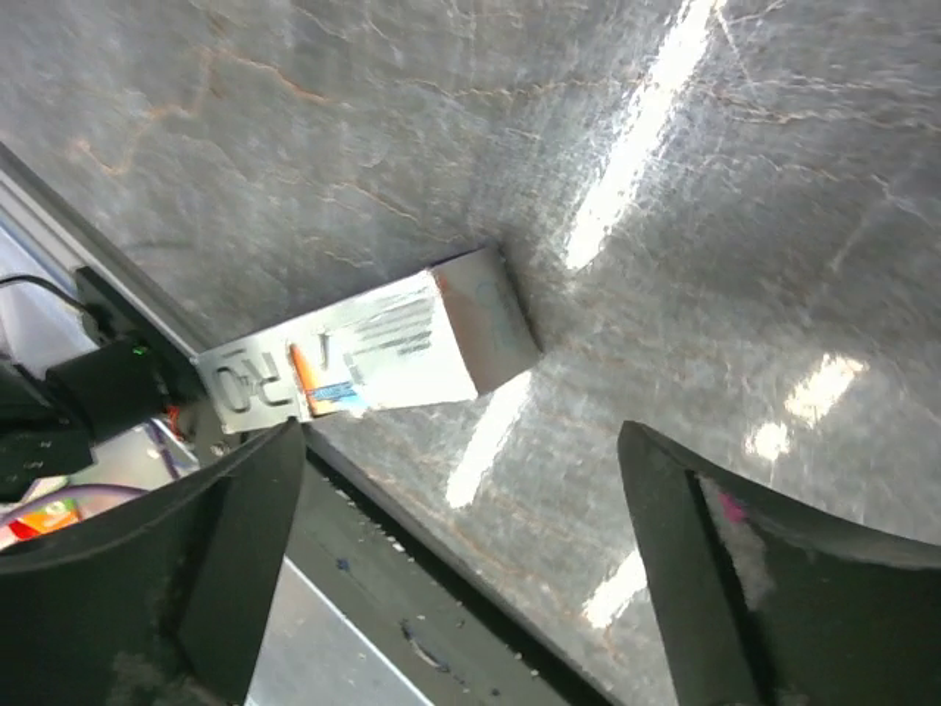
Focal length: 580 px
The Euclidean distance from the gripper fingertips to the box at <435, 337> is 0.052 m.
